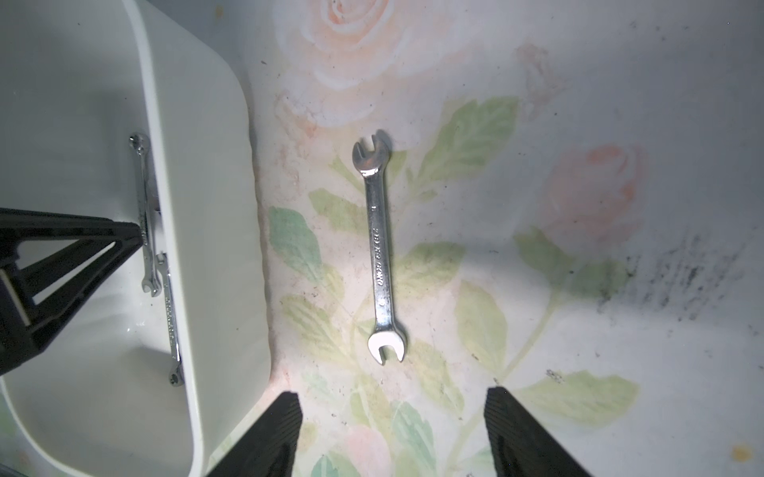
Query: Compute the distance along the gripper's forward axis from the finger tips to the small wrench at pixel [370, 164].
Result: approximately 0.089 metres
Query: Relative to my fingertips, how far to the side is the small wrench at pixel [370, 164]?
Result: 0.008 metres to the left
Query: Please report the up or down distance, in the wrist camera image, between the gripper's pointing line and the small wrench at pixel [370, 164].
Result: 0.058 metres up
